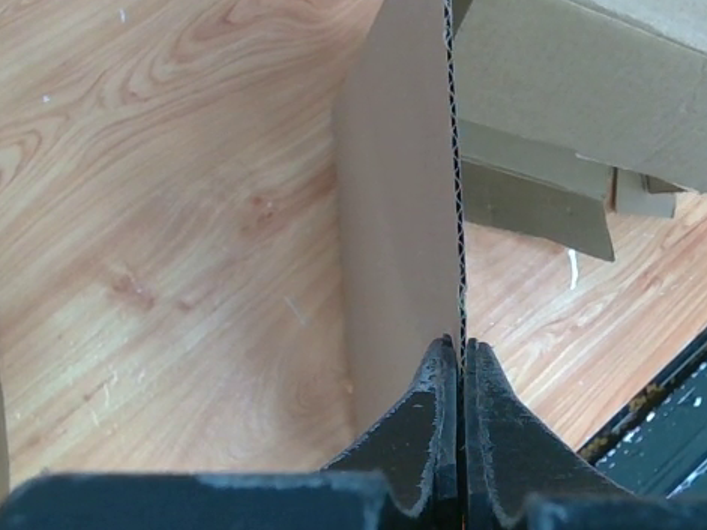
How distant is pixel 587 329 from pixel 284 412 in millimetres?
220

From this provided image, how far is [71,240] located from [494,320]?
267 mm

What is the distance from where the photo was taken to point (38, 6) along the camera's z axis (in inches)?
15.81

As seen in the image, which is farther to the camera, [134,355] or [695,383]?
[695,383]

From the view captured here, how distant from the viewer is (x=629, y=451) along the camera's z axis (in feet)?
1.519

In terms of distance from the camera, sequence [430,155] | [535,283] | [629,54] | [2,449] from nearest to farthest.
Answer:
1. [430,155]
2. [629,54]
3. [2,449]
4. [535,283]

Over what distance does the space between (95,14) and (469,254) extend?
0.873 ft

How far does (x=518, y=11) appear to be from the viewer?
0.172 metres

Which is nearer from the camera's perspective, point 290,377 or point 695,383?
point 290,377

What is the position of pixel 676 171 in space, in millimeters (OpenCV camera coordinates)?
(115, -34, 217)

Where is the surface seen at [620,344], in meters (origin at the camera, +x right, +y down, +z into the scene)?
(0.198, 0.059, 0.456)

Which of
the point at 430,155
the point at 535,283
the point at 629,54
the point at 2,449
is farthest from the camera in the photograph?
the point at 535,283

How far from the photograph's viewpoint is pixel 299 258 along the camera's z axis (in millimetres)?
426

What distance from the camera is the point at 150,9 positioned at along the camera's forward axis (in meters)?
0.408

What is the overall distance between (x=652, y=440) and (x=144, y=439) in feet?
1.170

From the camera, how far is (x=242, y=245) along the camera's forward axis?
0.422 m

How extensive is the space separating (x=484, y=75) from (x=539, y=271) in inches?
10.68

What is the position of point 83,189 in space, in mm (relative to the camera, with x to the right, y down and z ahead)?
(-154, -44, 410)

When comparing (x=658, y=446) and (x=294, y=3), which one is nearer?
(x=294, y=3)

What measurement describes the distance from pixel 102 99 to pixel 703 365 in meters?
0.454

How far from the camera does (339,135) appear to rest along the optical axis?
15.41 inches

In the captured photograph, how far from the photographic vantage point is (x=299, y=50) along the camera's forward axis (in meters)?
0.419

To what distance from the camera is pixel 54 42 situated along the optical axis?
40.4 centimetres
